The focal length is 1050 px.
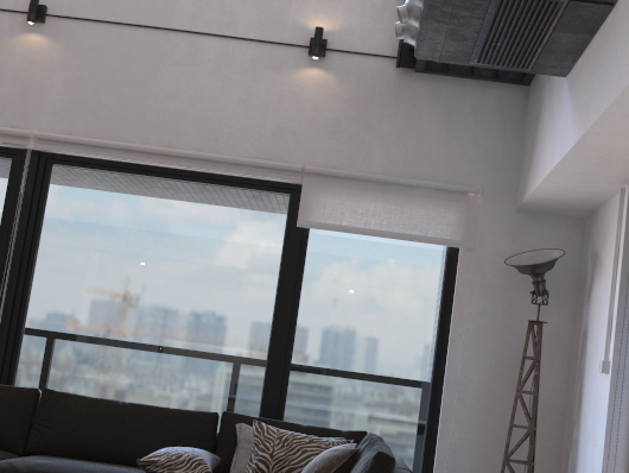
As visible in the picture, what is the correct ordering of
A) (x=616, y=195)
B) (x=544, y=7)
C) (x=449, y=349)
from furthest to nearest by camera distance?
(x=449, y=349)
(x=616, y=195)
(x=544, y=7)

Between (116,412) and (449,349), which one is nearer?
(116,412)

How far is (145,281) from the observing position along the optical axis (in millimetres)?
6185

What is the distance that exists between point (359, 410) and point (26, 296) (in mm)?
2052

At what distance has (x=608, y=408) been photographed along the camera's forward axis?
16.2 feet

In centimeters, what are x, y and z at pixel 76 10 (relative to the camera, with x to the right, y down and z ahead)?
(-143, -136, 636)

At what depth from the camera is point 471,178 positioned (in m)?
6.13

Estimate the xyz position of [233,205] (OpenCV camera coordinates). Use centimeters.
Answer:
(-48, -19, 624)

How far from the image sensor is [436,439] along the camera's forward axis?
235 inches

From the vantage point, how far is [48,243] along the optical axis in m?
6.24

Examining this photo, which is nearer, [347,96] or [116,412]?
[116,412]

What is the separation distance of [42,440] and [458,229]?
101 inches

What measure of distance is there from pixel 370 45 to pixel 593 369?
7.56ft

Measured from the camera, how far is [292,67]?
6263mm

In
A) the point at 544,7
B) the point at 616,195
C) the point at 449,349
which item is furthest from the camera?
the point at 449,349

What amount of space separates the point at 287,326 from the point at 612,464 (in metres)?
2.03

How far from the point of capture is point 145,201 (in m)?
6.26

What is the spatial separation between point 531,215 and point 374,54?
1.33 m

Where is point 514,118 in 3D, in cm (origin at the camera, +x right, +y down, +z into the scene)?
(117, -69, 617)

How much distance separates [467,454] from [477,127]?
6.18 ft

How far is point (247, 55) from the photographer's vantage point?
6283mm

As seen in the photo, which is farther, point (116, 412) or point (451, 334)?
point (451, 334)

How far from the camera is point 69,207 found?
20.6ft
